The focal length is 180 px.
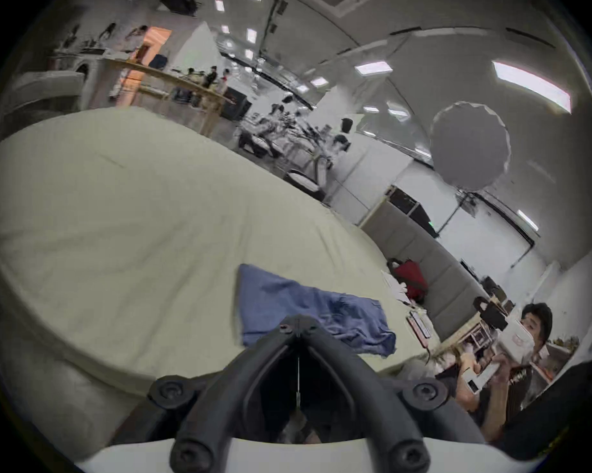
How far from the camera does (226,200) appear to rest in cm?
50.1

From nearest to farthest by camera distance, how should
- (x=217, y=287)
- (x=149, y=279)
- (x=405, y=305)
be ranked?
(x=149, y=279) < (x=217, y=287) < (x=405, y=305)

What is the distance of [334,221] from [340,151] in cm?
193.9

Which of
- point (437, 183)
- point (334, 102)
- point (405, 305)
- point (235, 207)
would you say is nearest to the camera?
point (235, 207)

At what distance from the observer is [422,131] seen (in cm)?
609.0

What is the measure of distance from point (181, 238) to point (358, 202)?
128.14 inches

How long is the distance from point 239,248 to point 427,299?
105.9cm

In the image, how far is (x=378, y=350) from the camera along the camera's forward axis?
350 millimetres

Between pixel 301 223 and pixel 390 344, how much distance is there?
523mm

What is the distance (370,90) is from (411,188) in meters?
4.321

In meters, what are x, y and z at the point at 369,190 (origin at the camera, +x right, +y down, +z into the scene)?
(1.322, -0.835, 3.046)

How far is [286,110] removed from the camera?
3.256 m

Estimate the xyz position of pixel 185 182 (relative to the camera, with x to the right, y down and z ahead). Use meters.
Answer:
(-0.306, -0.148, 0.431)

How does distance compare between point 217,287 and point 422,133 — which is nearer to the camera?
point 217,287

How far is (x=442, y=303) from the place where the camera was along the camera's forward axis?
2.495 ft

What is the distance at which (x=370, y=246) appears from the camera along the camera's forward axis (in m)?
1.195

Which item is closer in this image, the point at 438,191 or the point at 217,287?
the point at 217,287

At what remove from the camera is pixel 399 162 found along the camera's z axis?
2.666 meters

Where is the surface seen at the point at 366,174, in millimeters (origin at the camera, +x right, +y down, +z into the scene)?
(1338, -1185, 3168)

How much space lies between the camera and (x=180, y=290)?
218mm

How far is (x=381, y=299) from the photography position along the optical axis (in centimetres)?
63.6

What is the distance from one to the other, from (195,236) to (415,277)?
105.9 centimetres

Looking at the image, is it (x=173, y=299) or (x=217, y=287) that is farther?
(x=217, y=287)
